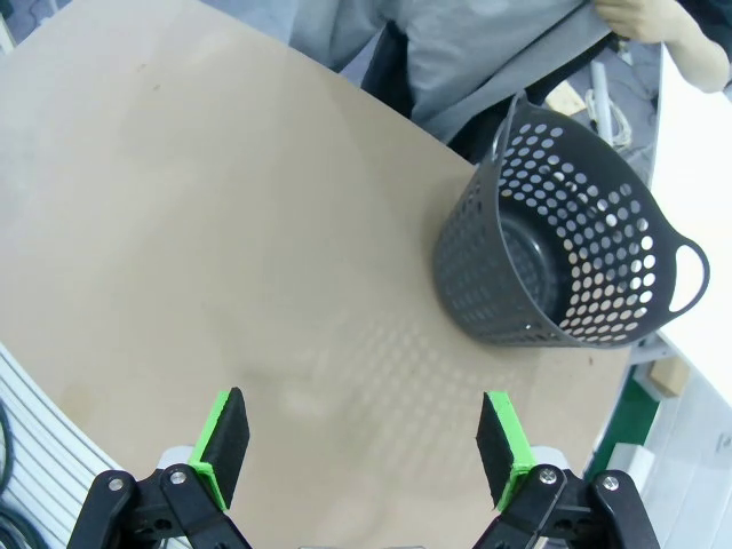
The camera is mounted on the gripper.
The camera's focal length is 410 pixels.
camera-to-point (716, 225) distance	28.6 in
lens-to-training pants at (480, 47) distance	17.5 in
camera-to-point (687, 149) distance	30.5 in
distance between point (355, 439) and the training pants at (480, 47)	19.4 in
depth reading for point (414, 197)	20.9 in
d(point (422, 302), point (550, 422))	9.5 in
point (687, 149) to point (716, 225) dist	8.2 in
